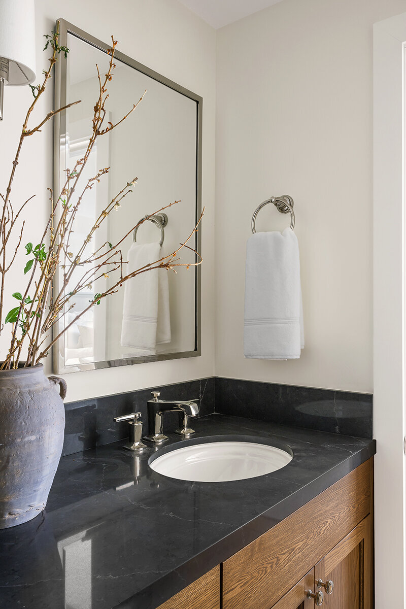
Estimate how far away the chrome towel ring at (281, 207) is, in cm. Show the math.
Edges: (251, 217), (295, 217)
Physical size ~ 15.8 cm
Apparent size = 295 - 251 = 44 px
Focal length ~ 470 px
Depth = focal length * physical size / apparent size = 470 * 15.8 / 44 = 168.8 cm
